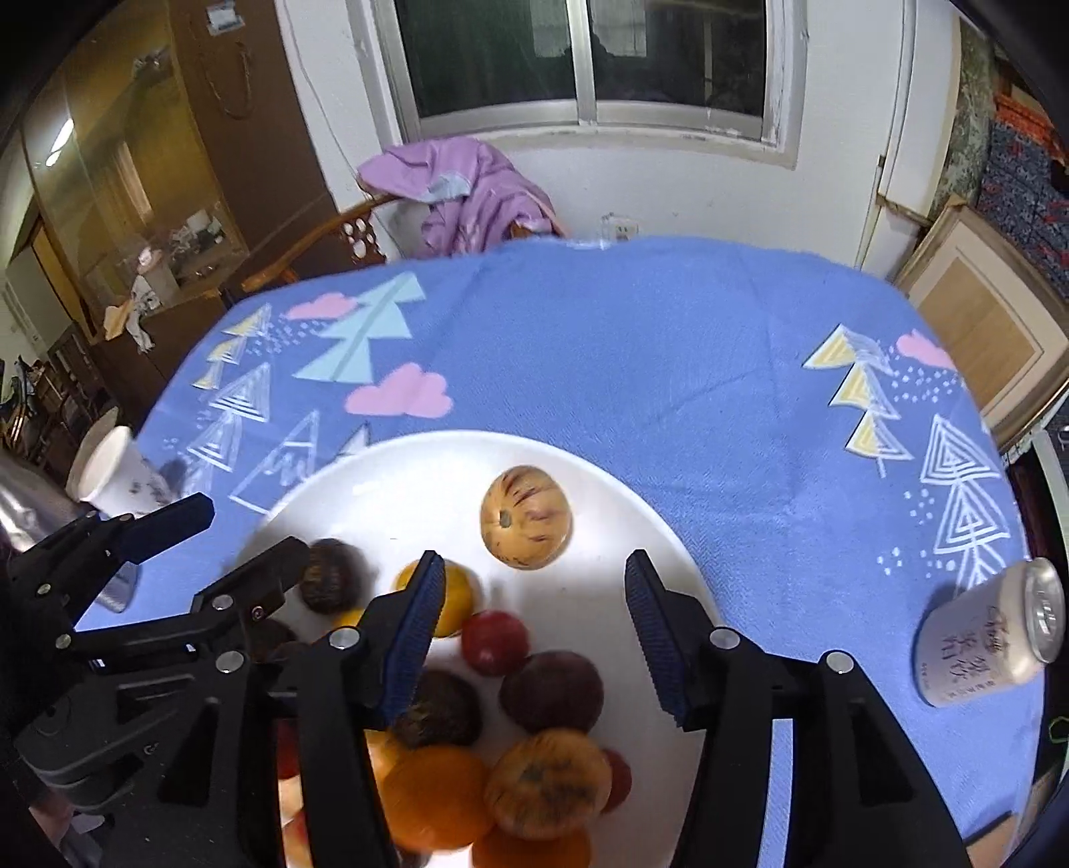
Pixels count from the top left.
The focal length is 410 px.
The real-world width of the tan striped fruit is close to 1.7 in.
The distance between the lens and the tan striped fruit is 6.8 in.
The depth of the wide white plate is 8.4 in.
